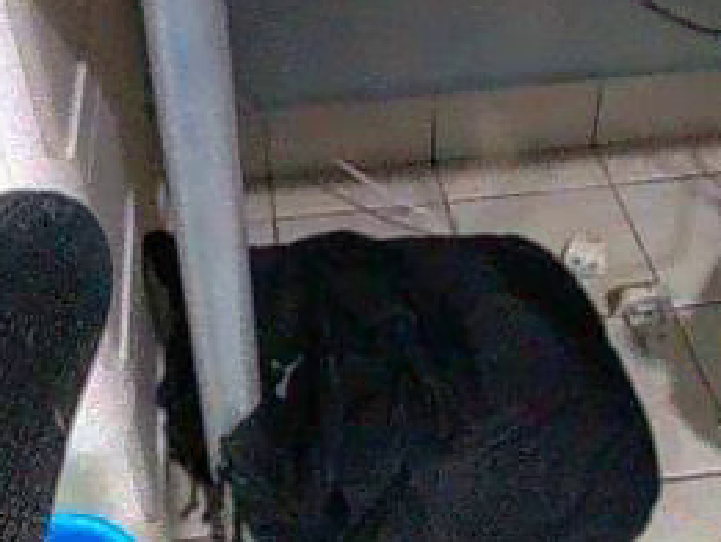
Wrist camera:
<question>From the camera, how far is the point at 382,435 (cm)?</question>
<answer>84.7 cm</answer>
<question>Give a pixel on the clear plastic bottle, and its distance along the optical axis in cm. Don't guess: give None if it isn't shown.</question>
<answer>None</answer>
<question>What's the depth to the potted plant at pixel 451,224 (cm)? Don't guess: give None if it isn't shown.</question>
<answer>None</answer>
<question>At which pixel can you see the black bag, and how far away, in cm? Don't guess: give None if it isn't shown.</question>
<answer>421,424, 85.6 cm</answer>
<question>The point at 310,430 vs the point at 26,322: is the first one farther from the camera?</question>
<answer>Yep</answer>
